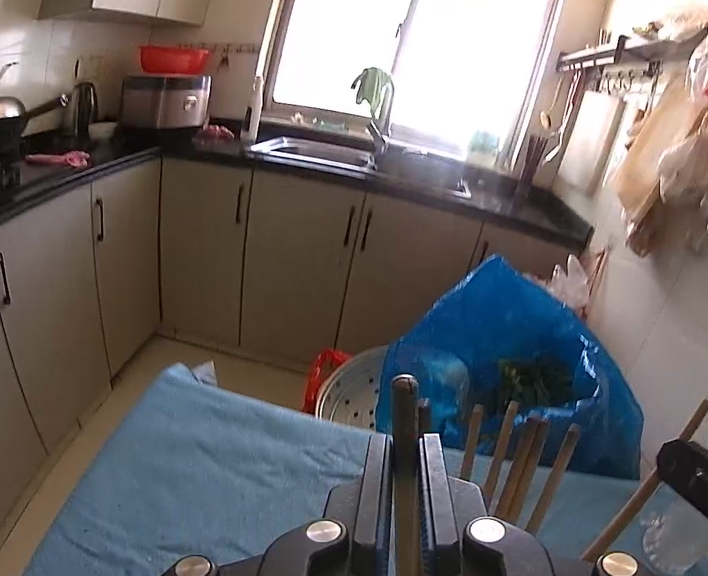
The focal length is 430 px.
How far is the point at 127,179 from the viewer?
3.830 feet

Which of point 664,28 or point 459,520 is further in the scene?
point 664,28

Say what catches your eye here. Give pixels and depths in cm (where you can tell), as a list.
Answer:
- counter [28,186]
- steamer tray [350,387]: 80.2 cm
- blue table cloth [167,484]: 33.4 cm
- dark-tipped chopstick [406,498]

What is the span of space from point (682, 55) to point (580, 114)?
0.671 metres

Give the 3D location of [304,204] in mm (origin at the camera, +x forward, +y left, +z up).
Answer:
(1312, 157, 263)

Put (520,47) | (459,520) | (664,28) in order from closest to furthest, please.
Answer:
(459,520), (664,28), (520,47)

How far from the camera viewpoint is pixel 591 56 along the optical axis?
1076mm

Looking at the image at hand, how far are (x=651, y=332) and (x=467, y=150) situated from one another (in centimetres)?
119.1

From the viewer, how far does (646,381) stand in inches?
28.40

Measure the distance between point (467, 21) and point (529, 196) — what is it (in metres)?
0.820

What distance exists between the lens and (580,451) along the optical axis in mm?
493

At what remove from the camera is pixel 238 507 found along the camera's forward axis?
33.2cm

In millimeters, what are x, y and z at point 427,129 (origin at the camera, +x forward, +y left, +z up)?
(1751, -303, 698)

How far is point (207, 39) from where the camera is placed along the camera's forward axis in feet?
5.294

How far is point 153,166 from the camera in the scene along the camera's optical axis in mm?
1287

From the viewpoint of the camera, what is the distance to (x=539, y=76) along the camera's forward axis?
1.484 m

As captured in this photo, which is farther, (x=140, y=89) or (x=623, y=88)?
(x=140, y=89)

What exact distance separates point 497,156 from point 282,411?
1.601 metres
